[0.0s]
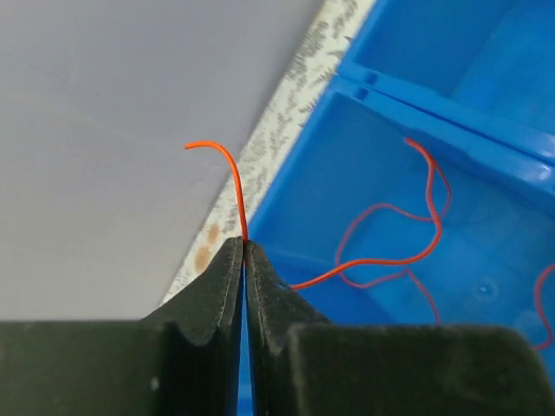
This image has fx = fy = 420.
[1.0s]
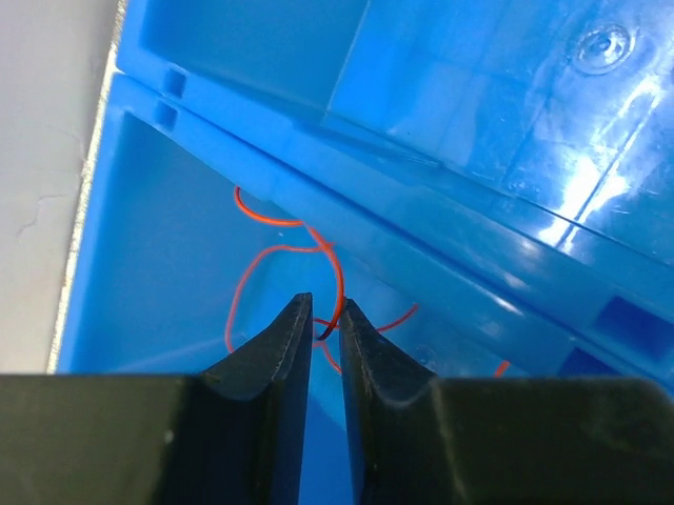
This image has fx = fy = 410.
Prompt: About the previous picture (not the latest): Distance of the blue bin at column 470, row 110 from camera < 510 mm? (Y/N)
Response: Y

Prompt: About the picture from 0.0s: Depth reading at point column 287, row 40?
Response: ~520 mm

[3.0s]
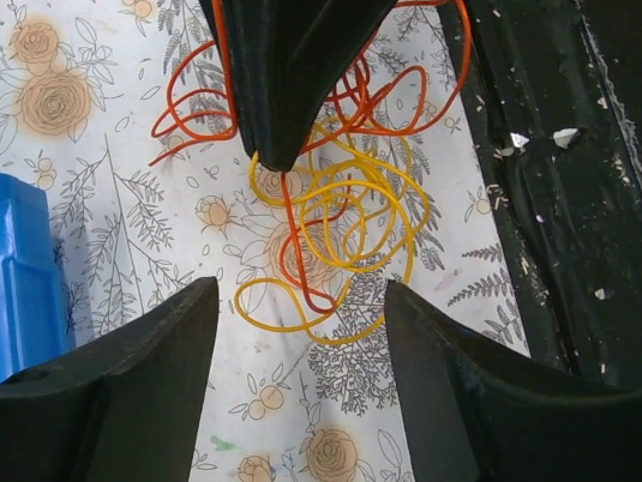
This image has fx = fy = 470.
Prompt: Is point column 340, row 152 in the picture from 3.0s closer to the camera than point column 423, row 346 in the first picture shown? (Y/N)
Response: N

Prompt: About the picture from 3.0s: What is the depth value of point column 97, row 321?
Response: ~250 mm

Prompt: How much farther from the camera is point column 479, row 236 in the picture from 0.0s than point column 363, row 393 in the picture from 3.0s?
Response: 55 mm

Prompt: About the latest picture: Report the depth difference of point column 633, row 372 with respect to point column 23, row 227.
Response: ~50 mm

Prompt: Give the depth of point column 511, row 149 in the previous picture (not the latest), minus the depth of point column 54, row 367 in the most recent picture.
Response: 96 mm

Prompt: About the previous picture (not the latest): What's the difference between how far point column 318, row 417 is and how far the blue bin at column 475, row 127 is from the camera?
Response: ~50 mm

